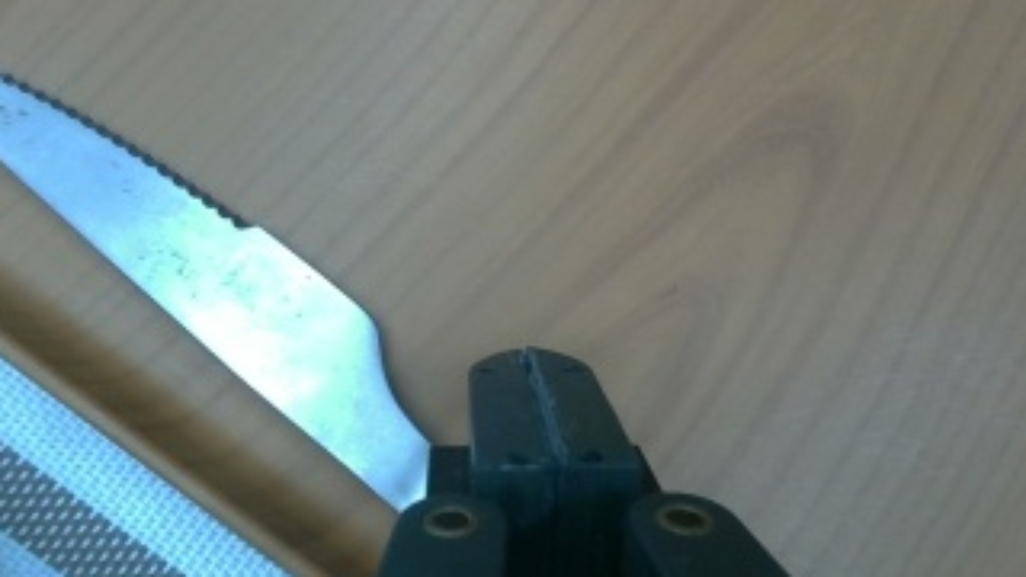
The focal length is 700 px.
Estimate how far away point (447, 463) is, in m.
0.085
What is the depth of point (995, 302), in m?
0.119
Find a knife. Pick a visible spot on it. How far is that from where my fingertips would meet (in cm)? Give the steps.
Where the fingertips would meet: pixel (527, 405), depth ≈ 11.4 cm
Knife: pixel (206, 296), depth ≈ 11.2 cm
Forward = object depth - fingertip depth = 11.2 - 11.4 = -0.2 cm
Right of the fingertips ≈ -5.2 cm
Down from the fingertips ≈ -1.8 cm
Straight-line distance = √(forward² + right² + down²) = √((-0.2)² + (-5.2)² + (-1.8)²) = 5.5 cm
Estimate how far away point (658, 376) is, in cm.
11.6
